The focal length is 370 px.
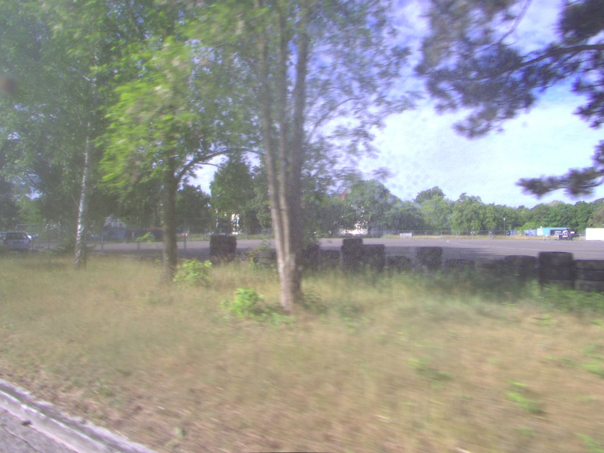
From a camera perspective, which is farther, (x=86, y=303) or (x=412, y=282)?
(x=412, y=282)

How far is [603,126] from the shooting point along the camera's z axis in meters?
6.48

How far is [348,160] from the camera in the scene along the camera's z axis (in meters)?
5.55

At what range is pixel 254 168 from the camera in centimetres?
940

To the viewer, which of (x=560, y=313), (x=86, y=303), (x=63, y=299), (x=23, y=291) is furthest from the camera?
(x=23, y=291)

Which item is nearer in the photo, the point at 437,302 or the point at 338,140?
the point at 338,140

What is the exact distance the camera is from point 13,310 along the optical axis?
5643mm

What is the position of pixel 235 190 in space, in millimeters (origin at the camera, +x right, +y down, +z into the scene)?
(-1531, -801, 8479)

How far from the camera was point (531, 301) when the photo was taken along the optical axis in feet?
22.1

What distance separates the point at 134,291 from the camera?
7.10m

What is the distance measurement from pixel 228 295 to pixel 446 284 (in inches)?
182

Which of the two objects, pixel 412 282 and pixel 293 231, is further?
pixel 412 282

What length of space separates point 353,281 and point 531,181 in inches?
146

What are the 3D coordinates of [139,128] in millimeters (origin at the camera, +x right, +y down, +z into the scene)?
(-1476, -861, 3331)

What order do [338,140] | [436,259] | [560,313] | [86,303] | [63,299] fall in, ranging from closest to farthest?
[338,140] → [560,313] → [86,303] → [63,299] → [436,259]

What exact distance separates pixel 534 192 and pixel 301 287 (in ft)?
15.7

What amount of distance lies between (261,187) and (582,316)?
6609 mm

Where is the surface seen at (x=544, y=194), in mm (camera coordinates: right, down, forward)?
(4446, -559, 6989)

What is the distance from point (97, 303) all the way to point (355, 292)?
461 centimetres

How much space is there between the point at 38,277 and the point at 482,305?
943 centimetres

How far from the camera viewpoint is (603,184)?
6512 millimetres

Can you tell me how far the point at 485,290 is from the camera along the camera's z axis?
7.71 m

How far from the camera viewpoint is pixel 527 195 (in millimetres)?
7089
